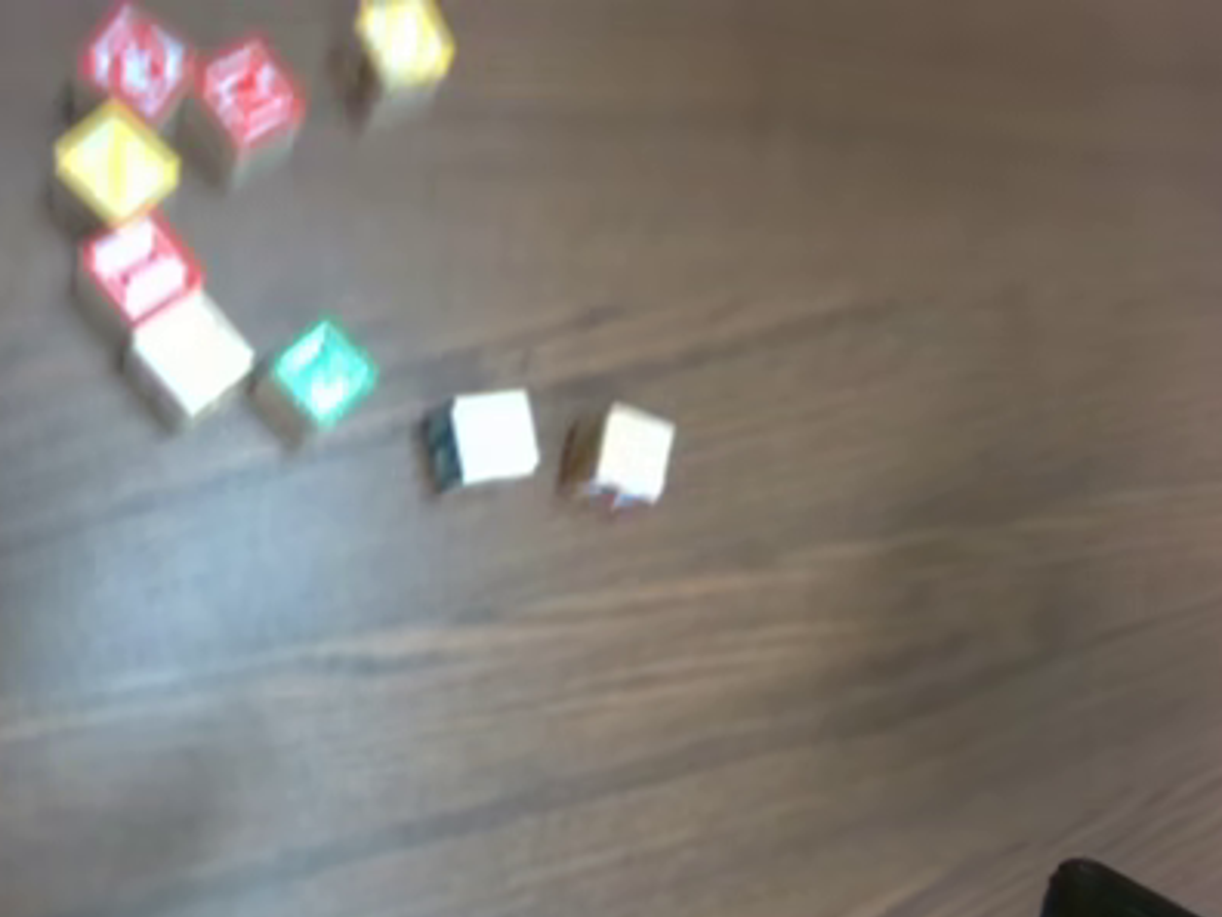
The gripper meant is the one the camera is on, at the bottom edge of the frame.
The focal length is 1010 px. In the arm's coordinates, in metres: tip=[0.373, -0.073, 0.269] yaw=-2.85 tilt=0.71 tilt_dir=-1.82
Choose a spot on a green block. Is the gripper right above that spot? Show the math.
Green block: pixel (322, 372)
Going straight down, the gripper lands at: (165, 753)
Error right in the picture ≈ 0.042 m
Error up in the picture ≈ 0.133 m
Picture right, in the arm's axes = (cos(yaw), sin(yaw)) = (cos(-2.85), sin(-2.85)) = (-0.958, -0.287)
Picture up, in the arm's axes = (-sin(yaw), cos(yaw)) = (0.287, -0.958)
Move = error right × picture right + error up × picture up = 0.042 × (-0.958, -0.287) + 0.133 × (0.287, -0.958) = (-0.002, -0.139) m
Goal = tip + move = (0.373, -0.073) + (-0.002, -0.139) = (0.371, -0.212) m
Length of the move = √((-0.002)² + (-0.139)²) = 0.139 m
Lined up (within 0.02 m)? 0.139 ≥ 0.02, so no
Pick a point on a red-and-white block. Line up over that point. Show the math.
Red-and-white block: pixel (137, 60)
Going straight down, the gripper lands at: (165, 753)
Error right in the picture ≈ -0.026 m
Error up in the picture ≈ 0.231 m
Picture right, in the arm's axes = (cos(yaw), sin(yaw)) = (cos(-2.85), sin(-2.85)) = (-0.958, -0.287)
Picture up, in the arm's axes = (-sin(yaw), cos(yaw)) = (0.287, -0.958)
Move = error right × picture right + error up × picture up = -0.026 × (-0.958, -0.287) + 0.231 × (0.287, -0.958) = (0.091, -0.214) m
Goal = tip + move = (0.373, -0.073) + (0.091, -0.214) = (0.464, -0.287) m
Length of the move = √(0.091² + (-0.214)²) = 0.233 m
Lined up before the move (within 0.02 m)? 0.233 ≥ 0.02, so no
